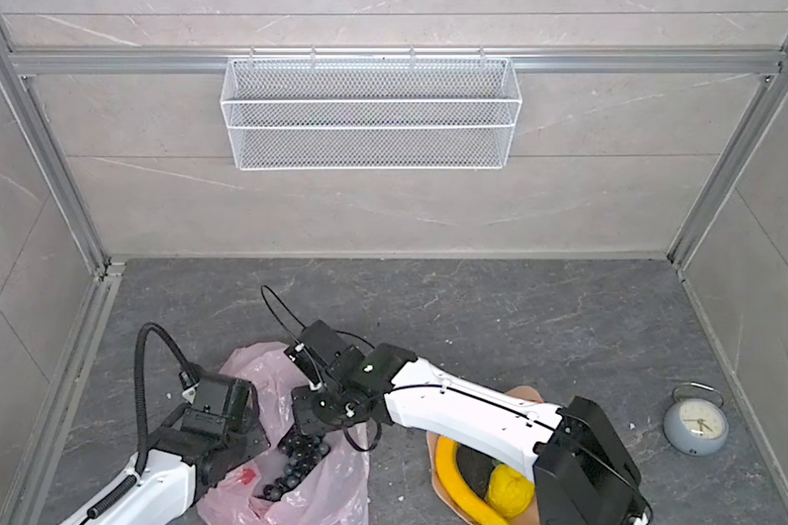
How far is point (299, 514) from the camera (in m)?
0.83
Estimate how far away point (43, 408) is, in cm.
107.2
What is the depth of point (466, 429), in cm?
60.3
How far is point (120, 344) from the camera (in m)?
1.10
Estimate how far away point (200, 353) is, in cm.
108.4
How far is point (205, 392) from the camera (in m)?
0.69
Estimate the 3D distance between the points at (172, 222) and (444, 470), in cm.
71.9
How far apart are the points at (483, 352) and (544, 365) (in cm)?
10.6
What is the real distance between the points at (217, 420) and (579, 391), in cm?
63.5
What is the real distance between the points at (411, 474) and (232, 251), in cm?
59.6
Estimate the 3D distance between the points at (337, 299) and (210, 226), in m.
0.30
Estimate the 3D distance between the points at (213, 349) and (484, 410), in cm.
62.5
